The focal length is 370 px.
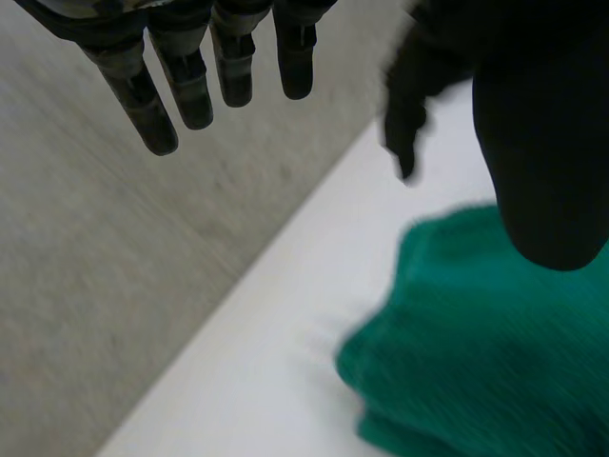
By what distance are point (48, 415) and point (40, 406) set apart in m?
0.019

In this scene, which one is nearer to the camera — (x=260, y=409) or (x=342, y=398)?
(x=342, y=398)

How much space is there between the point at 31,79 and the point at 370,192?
533 mm

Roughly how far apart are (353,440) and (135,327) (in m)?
0.476

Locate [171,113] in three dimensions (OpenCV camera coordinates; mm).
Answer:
(-232, -205, 645)

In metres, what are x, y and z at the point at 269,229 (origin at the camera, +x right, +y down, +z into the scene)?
(-0.069, -0.004, 0.727)

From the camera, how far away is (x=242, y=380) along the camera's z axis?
419mm

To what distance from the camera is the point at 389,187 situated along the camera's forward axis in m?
0.508

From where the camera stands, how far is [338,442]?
0.265m

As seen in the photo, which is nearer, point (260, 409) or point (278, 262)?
point (260, 409)

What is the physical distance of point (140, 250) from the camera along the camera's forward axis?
24.42 inches

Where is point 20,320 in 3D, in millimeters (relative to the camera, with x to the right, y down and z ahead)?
(-419, 130, 544)

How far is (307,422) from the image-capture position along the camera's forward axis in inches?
11.76

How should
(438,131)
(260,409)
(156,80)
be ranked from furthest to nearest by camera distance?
(156,80) > (438,131) > (260,409)

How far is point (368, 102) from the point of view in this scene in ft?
2.756

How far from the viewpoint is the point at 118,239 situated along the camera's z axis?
0.606m

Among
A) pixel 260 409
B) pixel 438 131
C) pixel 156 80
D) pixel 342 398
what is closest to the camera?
pixel 342 398

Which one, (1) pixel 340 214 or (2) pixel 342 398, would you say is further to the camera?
(1) pixel 340 214

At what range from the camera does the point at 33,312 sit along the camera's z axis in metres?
0.551

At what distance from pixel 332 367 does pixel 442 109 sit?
0.438m

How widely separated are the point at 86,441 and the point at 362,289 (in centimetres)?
52.2

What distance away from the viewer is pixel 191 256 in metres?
0.658

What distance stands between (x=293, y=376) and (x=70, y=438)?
0.449 meters
